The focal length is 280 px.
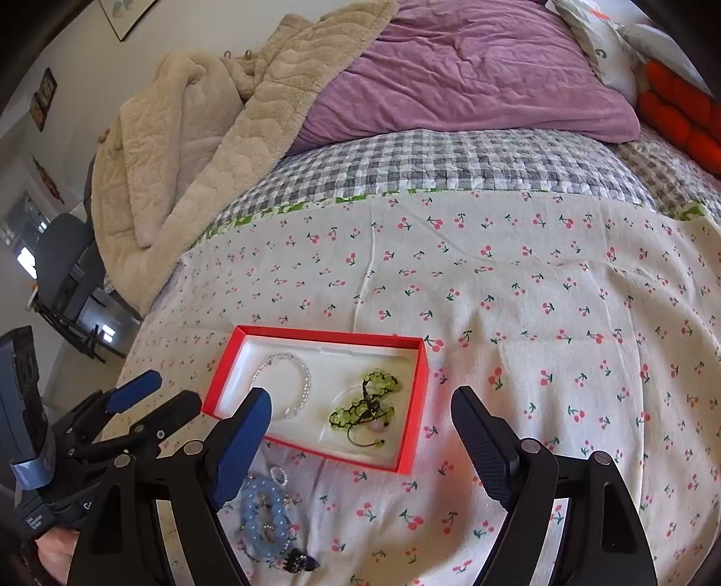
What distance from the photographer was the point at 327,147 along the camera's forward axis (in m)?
0.495

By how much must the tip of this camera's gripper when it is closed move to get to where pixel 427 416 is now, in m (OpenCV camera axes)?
(0.053, 0.045, 0.083)

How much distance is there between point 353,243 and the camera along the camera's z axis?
0.334 metres

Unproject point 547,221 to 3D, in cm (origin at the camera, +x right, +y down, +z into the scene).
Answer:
(21.0, -10.8, 24.9)

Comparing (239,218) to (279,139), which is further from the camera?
(279,139)

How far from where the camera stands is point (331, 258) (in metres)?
0.340

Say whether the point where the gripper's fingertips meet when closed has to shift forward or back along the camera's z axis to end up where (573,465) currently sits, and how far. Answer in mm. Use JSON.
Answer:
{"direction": "back", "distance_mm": 71}

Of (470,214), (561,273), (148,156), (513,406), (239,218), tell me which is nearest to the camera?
(513,406)

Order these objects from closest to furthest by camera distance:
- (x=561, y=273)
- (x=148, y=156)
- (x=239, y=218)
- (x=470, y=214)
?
(x=561, y=273)
(x=470, y=214)
(x=239, y=218)
(x=148, y=156)

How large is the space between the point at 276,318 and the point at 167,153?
607mm

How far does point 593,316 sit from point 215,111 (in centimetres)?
96.4

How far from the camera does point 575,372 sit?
0.177 m

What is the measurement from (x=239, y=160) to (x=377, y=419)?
0.584m

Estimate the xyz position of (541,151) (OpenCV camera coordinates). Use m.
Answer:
(0.266, -0.244, 0.291)

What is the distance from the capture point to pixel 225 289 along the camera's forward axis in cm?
36.2

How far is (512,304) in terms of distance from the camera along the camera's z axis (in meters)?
0.222

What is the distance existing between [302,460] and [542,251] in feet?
1.053

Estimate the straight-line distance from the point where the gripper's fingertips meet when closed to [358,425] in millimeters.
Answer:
72

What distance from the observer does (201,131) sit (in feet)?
1.852

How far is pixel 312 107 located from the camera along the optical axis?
0.442m

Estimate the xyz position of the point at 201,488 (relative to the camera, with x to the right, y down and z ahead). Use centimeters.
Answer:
(-4.2, 4.5, 5.4)

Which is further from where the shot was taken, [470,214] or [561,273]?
[470,214]

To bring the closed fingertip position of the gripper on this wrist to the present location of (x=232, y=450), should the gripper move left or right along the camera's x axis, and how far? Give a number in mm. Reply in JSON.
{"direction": "left", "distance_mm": 42}

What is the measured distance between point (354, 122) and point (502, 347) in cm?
48.8

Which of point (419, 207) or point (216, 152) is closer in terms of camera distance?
point (419, 207)

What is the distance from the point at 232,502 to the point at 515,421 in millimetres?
263

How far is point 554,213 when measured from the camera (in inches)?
9.62
